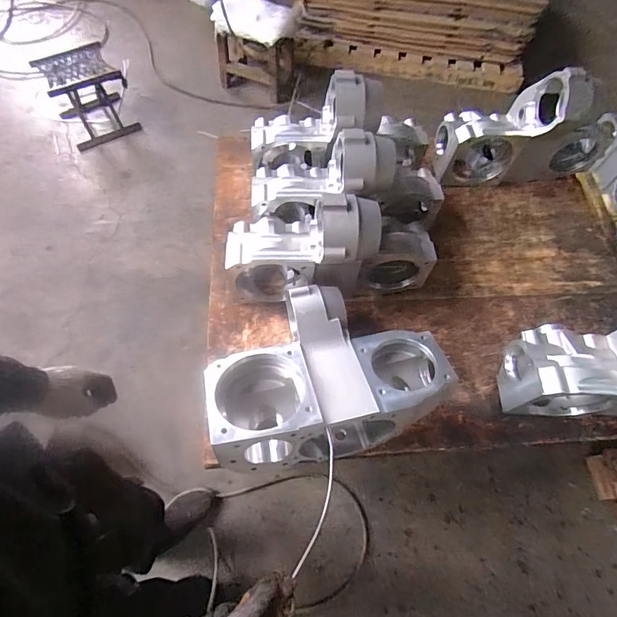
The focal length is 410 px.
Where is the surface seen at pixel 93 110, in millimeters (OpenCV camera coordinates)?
(-951, -875, 1815)

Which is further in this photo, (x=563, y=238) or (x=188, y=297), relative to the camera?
(x=188, y=297)

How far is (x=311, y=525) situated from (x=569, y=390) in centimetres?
78.2

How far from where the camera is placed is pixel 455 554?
1161 mm

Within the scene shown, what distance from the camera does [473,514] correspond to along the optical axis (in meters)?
1.212

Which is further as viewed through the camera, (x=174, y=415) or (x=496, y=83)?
(x=496, y=83)

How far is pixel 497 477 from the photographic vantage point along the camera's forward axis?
125.3 cm

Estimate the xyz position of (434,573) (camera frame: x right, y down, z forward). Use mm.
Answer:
(348, 730, 1130)

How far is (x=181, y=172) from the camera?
1733mm

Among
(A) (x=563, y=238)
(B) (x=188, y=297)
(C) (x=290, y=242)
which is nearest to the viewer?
(C) (x=290, y=242)

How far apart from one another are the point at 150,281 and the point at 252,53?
3.849ft

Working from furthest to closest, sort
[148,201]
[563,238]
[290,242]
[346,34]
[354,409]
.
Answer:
[346,34]
[148,201]
[563,238]
[290,242]
[354,409]

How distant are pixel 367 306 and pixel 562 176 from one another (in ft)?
2.395

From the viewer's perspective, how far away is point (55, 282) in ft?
4.832

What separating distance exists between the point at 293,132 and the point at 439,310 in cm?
55.5

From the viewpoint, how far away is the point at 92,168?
1.719 m

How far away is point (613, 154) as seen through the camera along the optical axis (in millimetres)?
1546

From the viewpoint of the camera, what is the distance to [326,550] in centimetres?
114.3

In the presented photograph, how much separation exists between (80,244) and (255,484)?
1.090m

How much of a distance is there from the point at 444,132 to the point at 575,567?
1269 mm

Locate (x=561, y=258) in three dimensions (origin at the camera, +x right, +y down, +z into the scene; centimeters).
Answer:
(65.8, -13.0, 106.8)

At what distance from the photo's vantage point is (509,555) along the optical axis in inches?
46.16

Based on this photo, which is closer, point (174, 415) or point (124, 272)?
point (174, 415)
